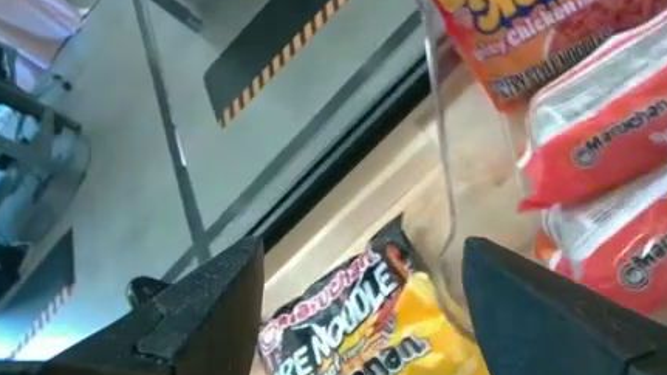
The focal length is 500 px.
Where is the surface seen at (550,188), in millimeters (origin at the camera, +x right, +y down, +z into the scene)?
(78, 0, 183)

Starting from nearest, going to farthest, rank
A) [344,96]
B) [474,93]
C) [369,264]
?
[369,264] < [474,93] < [344,96]

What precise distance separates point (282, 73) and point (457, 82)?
1786 millimetres

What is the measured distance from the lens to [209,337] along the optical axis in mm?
72

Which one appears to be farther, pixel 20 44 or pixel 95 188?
pixel 20 44

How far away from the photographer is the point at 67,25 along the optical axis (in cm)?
443.3

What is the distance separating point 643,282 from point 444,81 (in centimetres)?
23.7

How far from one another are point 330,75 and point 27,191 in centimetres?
257.7

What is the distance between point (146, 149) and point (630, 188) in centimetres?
261.2

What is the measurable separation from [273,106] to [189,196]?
0.53 meters

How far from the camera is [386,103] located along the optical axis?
36.6 cm

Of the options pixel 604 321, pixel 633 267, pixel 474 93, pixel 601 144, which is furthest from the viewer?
pixel 474 93

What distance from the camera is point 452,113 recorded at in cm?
34.8

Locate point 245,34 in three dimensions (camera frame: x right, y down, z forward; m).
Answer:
(-0.433, -0.747, 2.419)

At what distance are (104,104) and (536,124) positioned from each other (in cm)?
344.8

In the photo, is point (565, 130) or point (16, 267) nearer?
point (565, 130)

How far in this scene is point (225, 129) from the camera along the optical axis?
216.9 centimetres

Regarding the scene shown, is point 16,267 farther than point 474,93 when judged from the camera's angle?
Yes

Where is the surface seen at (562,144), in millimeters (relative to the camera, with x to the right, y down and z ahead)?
(83, -16, 183)

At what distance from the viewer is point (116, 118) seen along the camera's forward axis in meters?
2.98

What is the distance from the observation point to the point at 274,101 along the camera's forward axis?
2.03 meters

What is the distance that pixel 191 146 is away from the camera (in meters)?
2.28

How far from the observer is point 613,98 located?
7.11 inches
